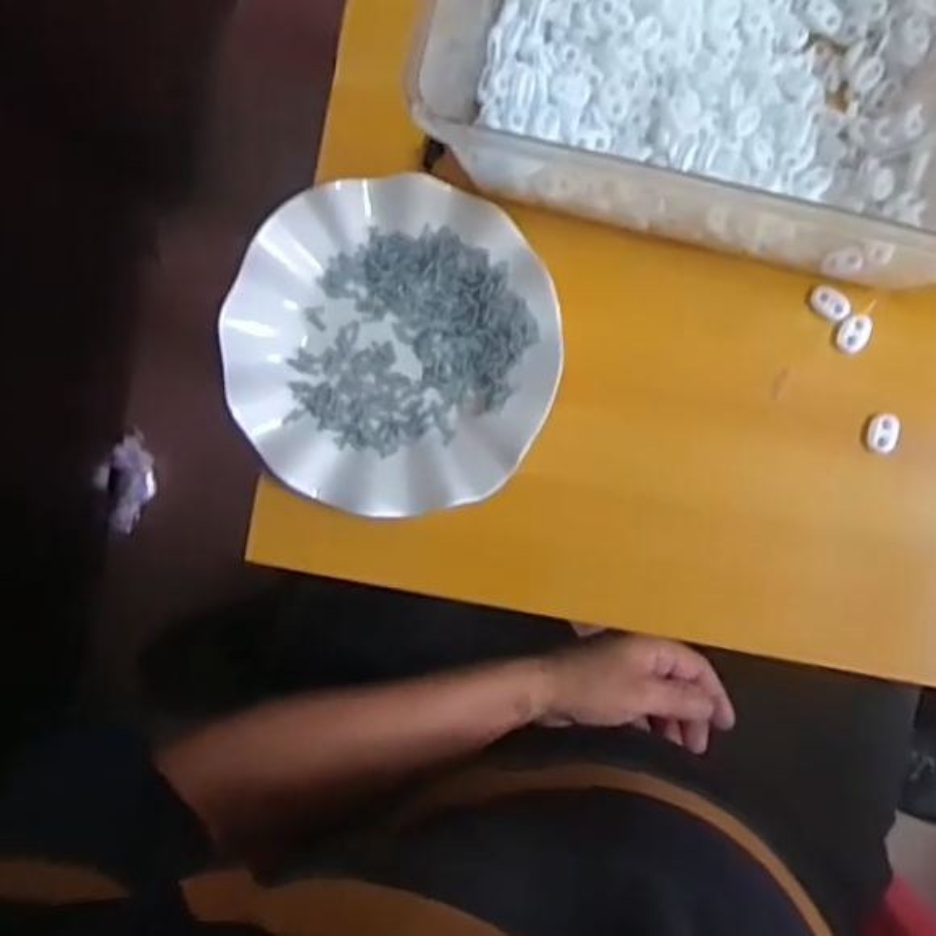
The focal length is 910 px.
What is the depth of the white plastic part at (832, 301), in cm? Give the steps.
Endpoints: (809, 293), (849, 314)
Physical span: about 2.6 cm
Span in the image = sqrt((849 - 809)^2 + (314 - 293)^2) = 45 px
Distance from the camera = focal length * physical span / span in the image = 910 * 2.6 / 45 = 52.6 cm
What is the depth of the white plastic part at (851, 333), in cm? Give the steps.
Endpoints: (854, 313), (854, 354)
Physical span: about 2.3 cm
Span in the image = 354 - 313 = 41 px
Distance from the camera = focal length * physical span / span in the image = 910 * 2.3 / 41 = 51.0 cm
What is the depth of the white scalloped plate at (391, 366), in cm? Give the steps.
Endpoints: (218, 344), (564, 344)
Physical span: about 19.4 cm
Span in the image = 564 - 218 = 346 px
Distance from the camera = focal length * physical span / span in the image = 910 * 19.4 / 346 = 51.0 cm
